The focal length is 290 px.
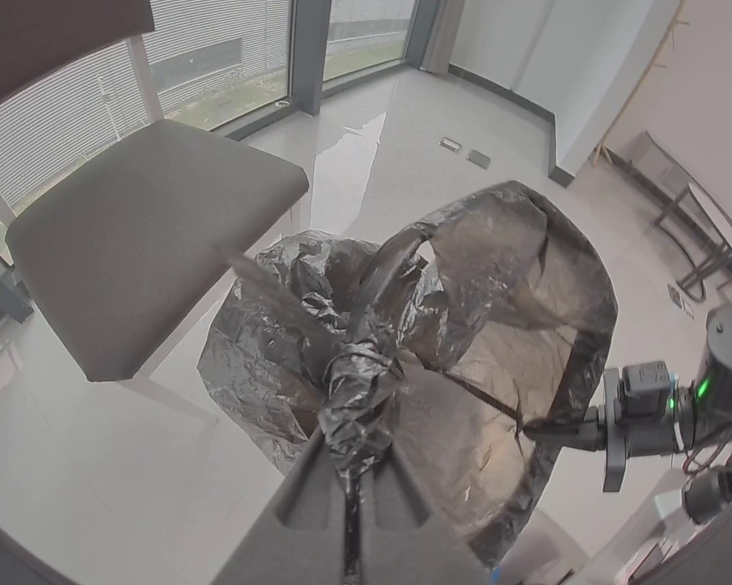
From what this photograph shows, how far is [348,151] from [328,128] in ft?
0.705

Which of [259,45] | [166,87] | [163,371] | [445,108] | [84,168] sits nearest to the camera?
[84,168]

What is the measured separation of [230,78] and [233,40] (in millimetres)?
158

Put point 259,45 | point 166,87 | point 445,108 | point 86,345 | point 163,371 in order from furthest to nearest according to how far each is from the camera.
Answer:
point 445,108 > point 259,45 > point 166,87 > point 163,371 > point 86,345

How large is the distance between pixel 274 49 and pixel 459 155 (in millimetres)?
1033

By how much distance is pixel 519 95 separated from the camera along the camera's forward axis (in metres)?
2.094

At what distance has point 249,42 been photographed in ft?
2.825

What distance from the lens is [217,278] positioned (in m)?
0.296

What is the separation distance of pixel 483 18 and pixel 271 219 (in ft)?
9.193

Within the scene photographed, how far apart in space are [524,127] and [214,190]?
2.349m

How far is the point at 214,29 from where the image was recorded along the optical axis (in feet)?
2.297

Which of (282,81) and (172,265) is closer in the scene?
(172,265)

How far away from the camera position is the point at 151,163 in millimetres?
337

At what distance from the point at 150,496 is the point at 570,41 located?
3413 millimetres

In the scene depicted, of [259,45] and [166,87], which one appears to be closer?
[166,87]

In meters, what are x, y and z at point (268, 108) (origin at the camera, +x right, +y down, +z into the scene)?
(-0.453, -0.863, 1.158)

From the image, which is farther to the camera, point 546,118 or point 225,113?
point 546,118

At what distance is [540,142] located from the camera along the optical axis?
176.5cm

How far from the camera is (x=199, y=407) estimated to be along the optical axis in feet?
1.522

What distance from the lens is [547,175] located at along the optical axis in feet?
4.900

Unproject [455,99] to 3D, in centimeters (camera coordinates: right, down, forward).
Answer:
(69.5, -141.5, 184.1)

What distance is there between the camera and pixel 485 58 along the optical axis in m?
1.983

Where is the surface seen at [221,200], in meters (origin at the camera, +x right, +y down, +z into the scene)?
(-0.181, -0.115, 0.326)
